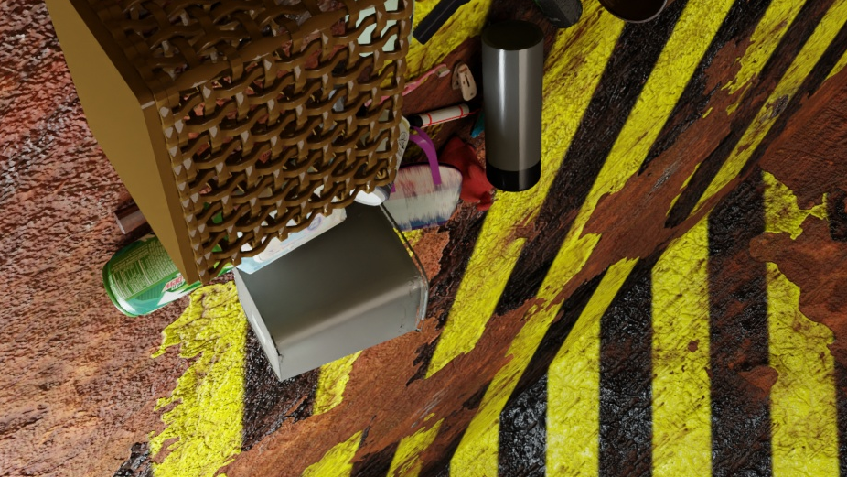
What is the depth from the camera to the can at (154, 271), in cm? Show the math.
Edges: (102, 269), (201, 285)
Real size across the line of sight ≈ 11.6 cm
Apparent size = √((201 - 102)² + (285 - 269)²) = 100 px
Focal length ≈ 840 px
Depth = focal length · real size / apparent size = 840 · 11.6 / 100 = 97.4 cm
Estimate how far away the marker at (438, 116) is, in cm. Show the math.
Edges: (409, 123), (478, 106)
Real size across the line of sight ≈ 10.4 cm
Apparent size = √((478 - 409)² + (123 - 106)²) = 71 px
Depth = focal length · real size / apparent size = 840 · 10.4 / 71 = 123.0 cm
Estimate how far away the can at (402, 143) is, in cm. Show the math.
Edges: (408, 121), (361, 203)
Real size across the line of sight ≈ 12.3 cm
Apparent size = √((408 - 361)² + (203 - 121)²) = 95 px
Depth = focal length · real size / apparent size = 840 · 12.3 / 95 = 108.8 cm
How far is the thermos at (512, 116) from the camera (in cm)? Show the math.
Edges: (511, 20), (511, 192)
Real size across the line of sight ≈ 24.3 cm
Apparent size = 192 - 20 = 172 px
Depth = focal length · real size / apparent size = 840 · 24.3 / 172 = 118.7 cm
